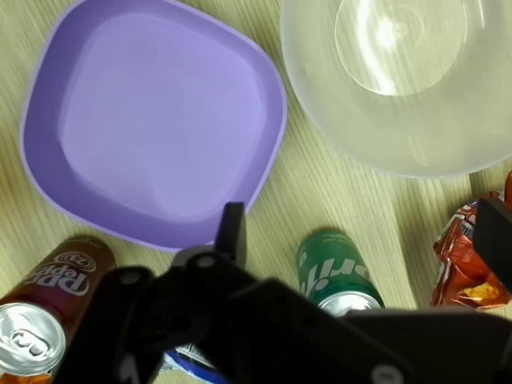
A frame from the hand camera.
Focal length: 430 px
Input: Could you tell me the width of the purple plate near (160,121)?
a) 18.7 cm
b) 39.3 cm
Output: a
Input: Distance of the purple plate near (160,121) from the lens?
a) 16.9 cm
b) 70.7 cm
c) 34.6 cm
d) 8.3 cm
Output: c
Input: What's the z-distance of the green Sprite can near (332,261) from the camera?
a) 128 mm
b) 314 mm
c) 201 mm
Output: b
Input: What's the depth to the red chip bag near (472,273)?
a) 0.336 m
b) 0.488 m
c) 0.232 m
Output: a
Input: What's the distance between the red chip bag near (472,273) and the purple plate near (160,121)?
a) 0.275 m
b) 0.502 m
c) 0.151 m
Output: a
